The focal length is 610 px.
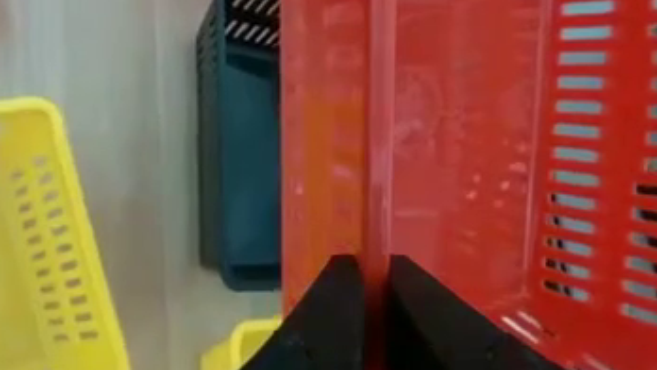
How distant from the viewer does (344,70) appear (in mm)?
107

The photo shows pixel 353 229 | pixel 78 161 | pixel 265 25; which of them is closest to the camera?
pixel 353 229

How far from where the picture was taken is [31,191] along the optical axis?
236 mm

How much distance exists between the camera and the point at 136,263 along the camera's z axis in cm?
28.2

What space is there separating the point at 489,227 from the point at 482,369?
14.3 centimetres

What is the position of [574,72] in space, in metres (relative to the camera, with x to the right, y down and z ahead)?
(0.079, -0.036, 0.198)

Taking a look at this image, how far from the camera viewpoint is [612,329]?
197 mm

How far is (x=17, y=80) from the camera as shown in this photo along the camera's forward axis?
0.870 ft

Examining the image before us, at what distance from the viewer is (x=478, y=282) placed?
0.673ft

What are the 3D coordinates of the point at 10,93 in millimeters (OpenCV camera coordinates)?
(-140, -40, 262)

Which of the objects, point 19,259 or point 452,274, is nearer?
point 452,274

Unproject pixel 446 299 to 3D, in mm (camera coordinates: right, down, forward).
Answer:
(16, 16, 86)

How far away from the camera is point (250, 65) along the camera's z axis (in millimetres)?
342

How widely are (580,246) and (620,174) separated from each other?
26 mm

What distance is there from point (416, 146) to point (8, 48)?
19.3 centimetres

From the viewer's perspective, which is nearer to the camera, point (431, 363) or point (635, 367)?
point (431, 363)

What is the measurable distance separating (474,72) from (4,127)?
0.550 ft

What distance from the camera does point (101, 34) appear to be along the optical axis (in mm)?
293

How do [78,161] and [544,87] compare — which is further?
[78,161]

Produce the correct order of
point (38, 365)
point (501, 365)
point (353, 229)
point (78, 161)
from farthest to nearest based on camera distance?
point (78, 161) → point (38, 365) → point (353, 229) → point (501, 365)

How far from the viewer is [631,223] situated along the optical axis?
19.1 centimetres

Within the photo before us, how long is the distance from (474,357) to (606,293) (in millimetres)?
149

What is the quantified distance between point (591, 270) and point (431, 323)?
0.469ft
